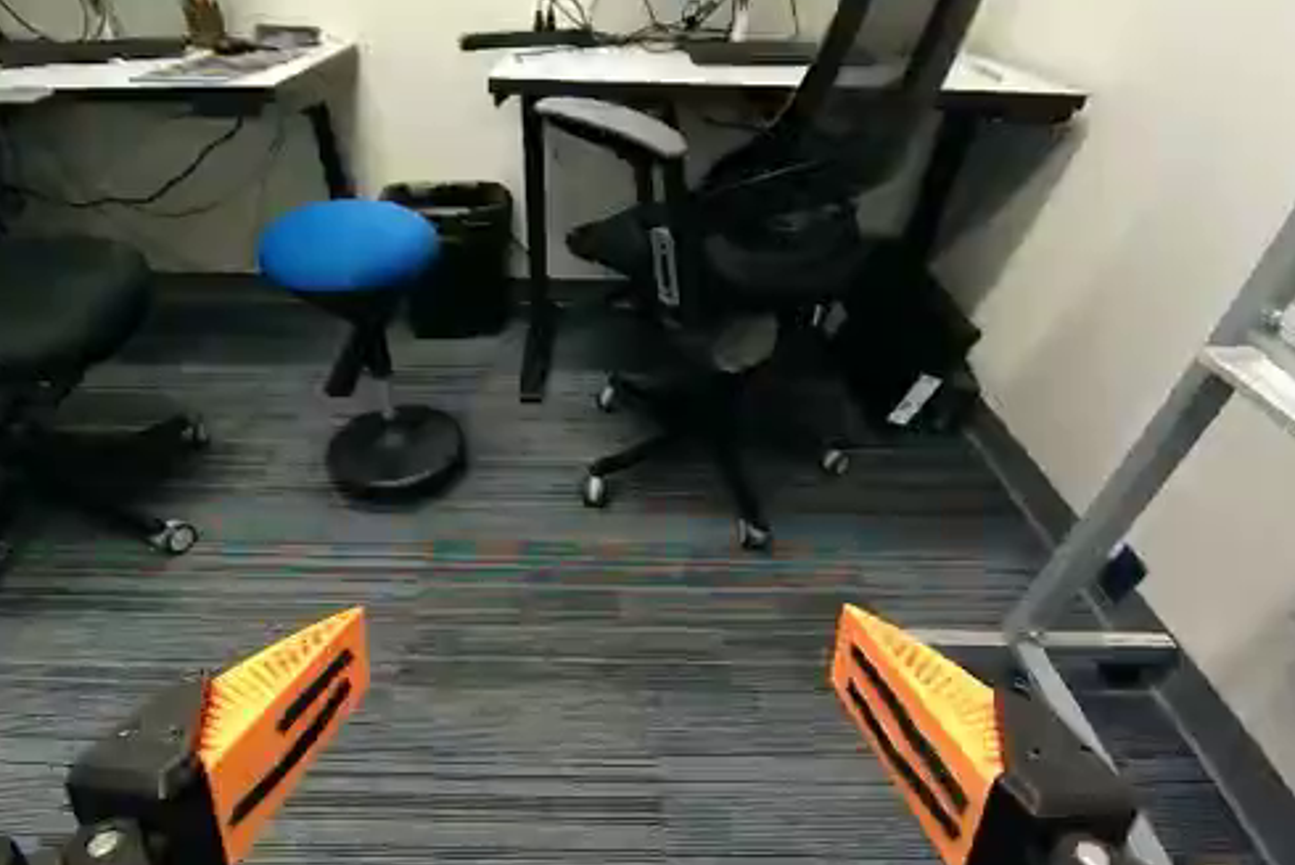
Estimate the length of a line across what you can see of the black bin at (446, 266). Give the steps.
Physical size ~ 46.4 cm
Edge pixels: (446, 183), (446, 337)
Size in the image = 337 - 183 = 154 px
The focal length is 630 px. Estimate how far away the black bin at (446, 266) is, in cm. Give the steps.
Distance = focal length * physical size / size in the image = 630 * 46.4 / 154 = 189.8 cm
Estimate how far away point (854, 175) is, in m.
0.977
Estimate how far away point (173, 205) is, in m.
2.006
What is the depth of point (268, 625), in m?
1.190
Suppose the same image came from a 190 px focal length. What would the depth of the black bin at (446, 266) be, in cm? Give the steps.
Distance = focal length * physical size / size in the image = 190 * 46.4 / 154 = 57.2 cm
